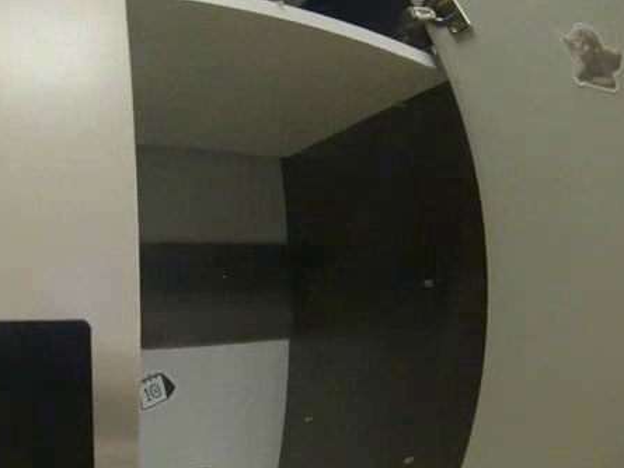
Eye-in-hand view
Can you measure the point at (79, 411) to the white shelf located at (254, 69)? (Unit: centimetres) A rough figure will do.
27 centimetres
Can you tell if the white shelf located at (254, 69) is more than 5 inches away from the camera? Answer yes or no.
yes
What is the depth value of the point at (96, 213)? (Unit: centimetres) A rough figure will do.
13 centimetres
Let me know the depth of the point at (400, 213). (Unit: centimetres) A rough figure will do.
37 centimetres
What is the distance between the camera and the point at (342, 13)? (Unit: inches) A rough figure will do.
15 inches
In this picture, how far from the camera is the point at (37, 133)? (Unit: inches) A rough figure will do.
5 inches
